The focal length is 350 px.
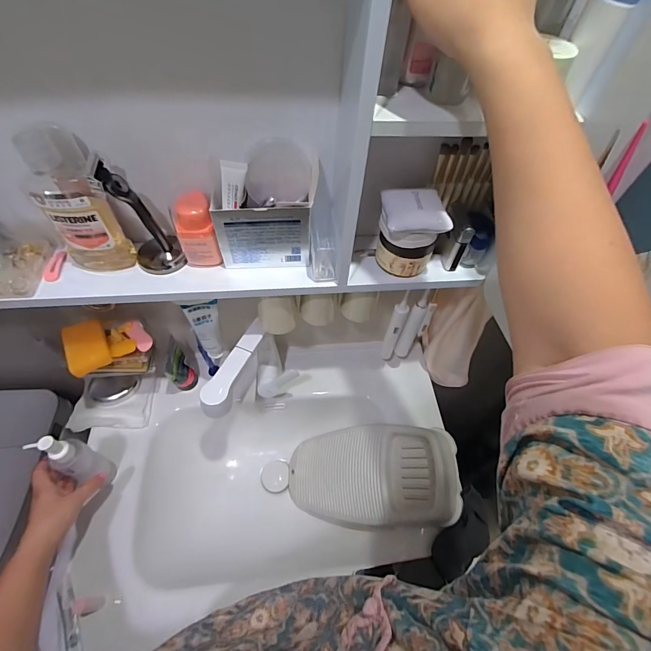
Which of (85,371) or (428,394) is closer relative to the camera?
(85,371)

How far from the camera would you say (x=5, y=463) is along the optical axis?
105.5 cm

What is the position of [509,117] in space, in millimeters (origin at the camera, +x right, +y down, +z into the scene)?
(120, -136, 229)

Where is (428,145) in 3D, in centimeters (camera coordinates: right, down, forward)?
(12.4, -21.7, 42.2)

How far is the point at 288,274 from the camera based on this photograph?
1.631ft

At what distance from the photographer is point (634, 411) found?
0.619 feet

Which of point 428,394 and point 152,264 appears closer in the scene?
point 152,264

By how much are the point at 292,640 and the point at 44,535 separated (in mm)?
364

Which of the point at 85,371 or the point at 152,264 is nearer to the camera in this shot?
the point at 152,264

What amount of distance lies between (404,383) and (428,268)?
1.150 ft

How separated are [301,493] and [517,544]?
0.600 metres

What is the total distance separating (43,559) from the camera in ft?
1.440

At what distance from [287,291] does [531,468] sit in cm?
36.1

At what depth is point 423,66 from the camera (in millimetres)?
332

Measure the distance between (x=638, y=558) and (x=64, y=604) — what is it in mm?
732

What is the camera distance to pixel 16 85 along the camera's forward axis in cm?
44.3

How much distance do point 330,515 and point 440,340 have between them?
41.4cm

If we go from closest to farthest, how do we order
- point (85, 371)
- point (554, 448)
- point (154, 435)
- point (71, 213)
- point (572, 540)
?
point (572, 540) → point (554, 448) → point (71, 213) → point (85, 371) → point (154, 435)

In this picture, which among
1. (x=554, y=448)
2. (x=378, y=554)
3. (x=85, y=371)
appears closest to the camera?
(x=554, y=448)

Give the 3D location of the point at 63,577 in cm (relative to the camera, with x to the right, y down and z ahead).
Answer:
(-41.7, 40.1, 55.7)

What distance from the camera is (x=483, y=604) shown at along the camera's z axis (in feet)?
0.686

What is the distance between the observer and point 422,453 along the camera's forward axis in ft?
2.106

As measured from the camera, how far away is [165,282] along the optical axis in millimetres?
490
